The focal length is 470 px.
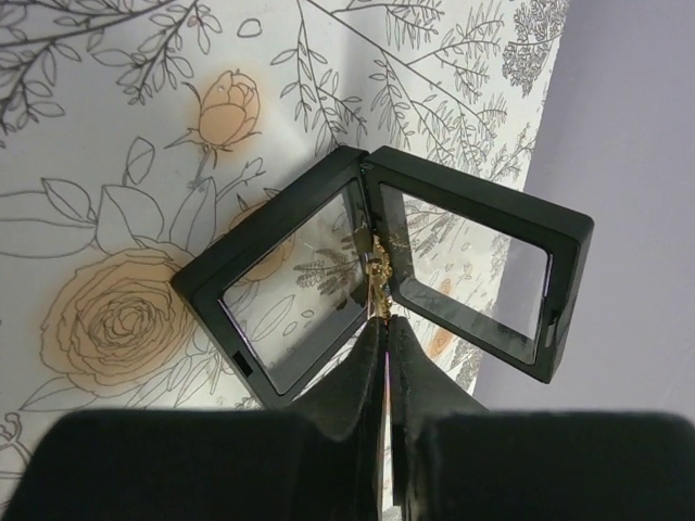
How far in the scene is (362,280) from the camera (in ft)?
0.617

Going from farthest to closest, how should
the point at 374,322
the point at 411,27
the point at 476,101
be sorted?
the point at 476,101, the point at 411,27, the point at 374,322

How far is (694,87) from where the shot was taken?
22.9cm

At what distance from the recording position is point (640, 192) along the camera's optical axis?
265 millimetres

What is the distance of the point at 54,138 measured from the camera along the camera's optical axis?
0.305 ft

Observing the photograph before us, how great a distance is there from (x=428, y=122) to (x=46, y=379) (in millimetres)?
147

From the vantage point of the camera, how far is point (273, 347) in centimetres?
16.4

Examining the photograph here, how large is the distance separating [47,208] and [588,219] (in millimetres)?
119

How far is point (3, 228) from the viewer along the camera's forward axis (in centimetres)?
9.3

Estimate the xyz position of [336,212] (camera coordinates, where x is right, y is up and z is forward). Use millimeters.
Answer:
(-3, 16, 159)

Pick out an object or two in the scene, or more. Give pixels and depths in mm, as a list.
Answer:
- open black display box (283, 288): 156 mm
- tiny golden brooch (381, 276): 177 mm

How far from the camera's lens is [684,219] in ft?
0.835

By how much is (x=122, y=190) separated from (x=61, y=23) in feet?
0.107

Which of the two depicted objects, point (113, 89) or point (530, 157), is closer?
point (113, 89)

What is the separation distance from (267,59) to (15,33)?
0.052m

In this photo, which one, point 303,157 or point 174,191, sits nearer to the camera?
point 174,191

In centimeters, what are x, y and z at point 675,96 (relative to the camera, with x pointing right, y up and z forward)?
(17.6, 8.8, 23.5)

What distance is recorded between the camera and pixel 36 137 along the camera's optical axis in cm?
9.1
